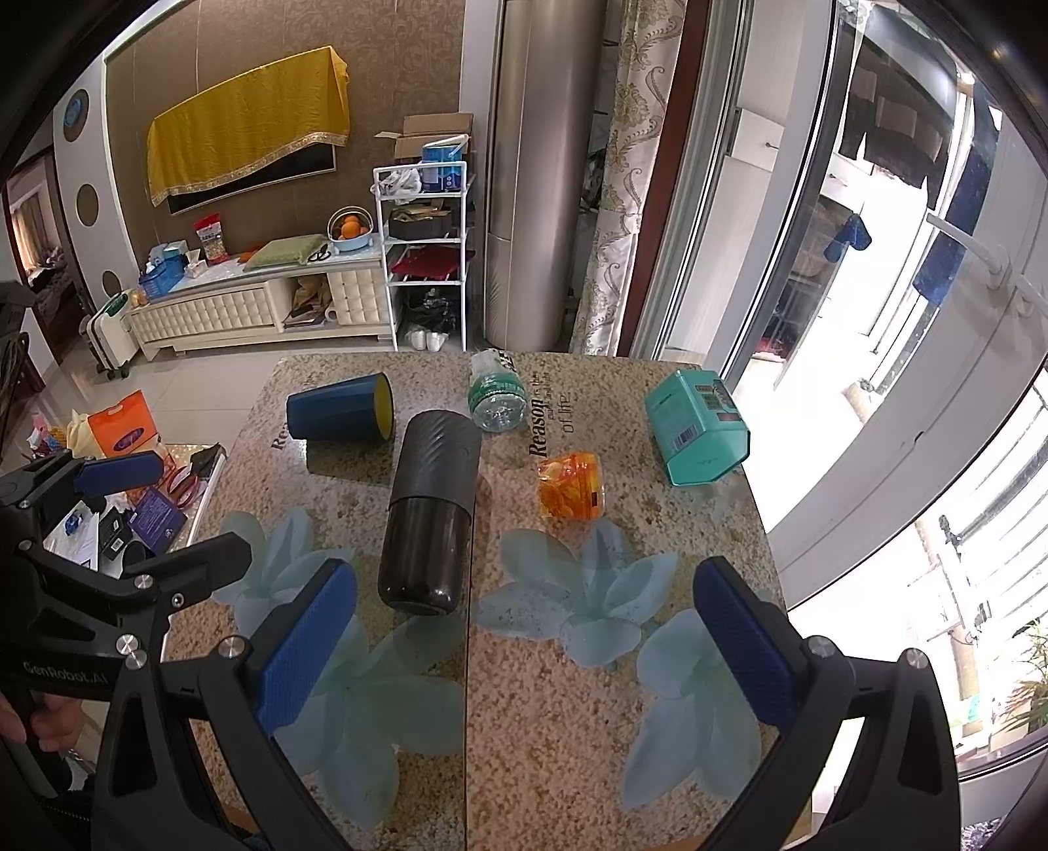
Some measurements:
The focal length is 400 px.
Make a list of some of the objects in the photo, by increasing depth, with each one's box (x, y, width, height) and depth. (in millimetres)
- black tumbler: [378, 410, 103, 205], 295 mm
- orange snack package: [538, 452, 67, 68], 356 mm
- teal box: [645, 370, 105, 116], 364 mm
- dark blue cup: [286, 373, 108, 69], 392 mm
- clear plastic bottle: [468, 350, 60, 83], 425 mm
- cardboard box: [376, 113, 97, 47], 1212 mm

